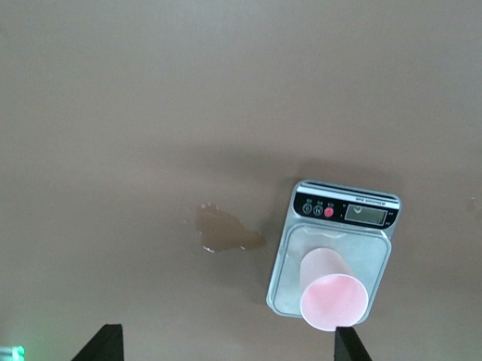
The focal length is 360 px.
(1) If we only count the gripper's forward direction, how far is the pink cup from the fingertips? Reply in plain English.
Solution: About 9.3 inches.
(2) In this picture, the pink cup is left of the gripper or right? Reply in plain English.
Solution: right
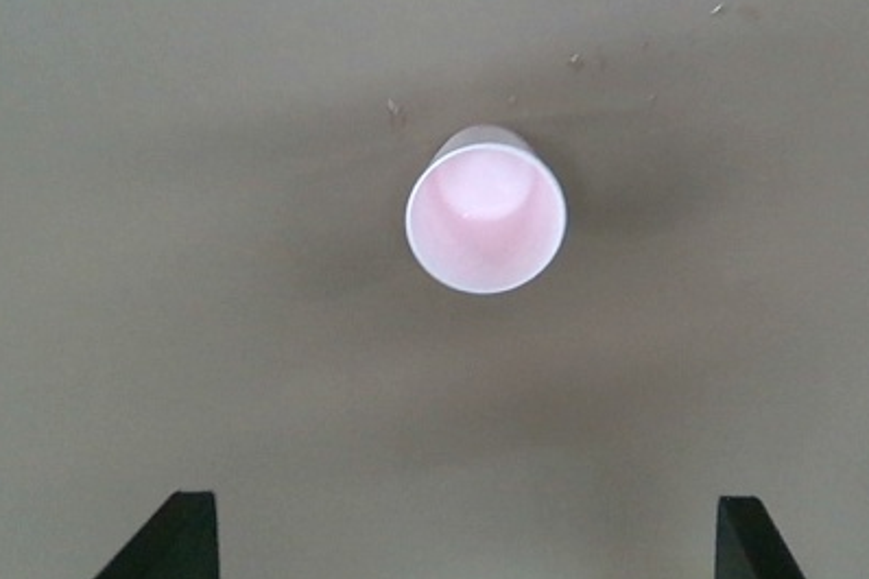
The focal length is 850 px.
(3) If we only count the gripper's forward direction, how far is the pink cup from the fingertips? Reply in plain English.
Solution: About 12.8 inches.
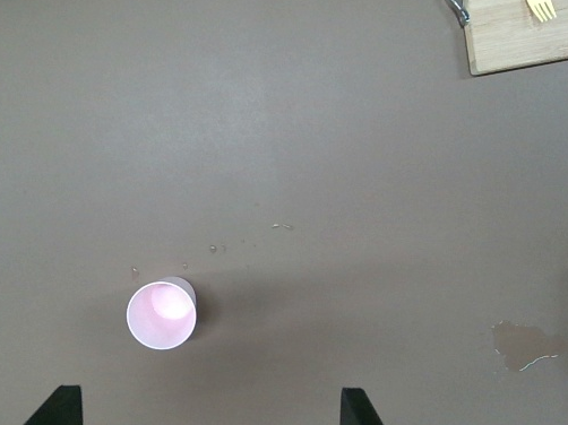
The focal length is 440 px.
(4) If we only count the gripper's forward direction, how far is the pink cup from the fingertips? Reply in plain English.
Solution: About 15.3 inches.
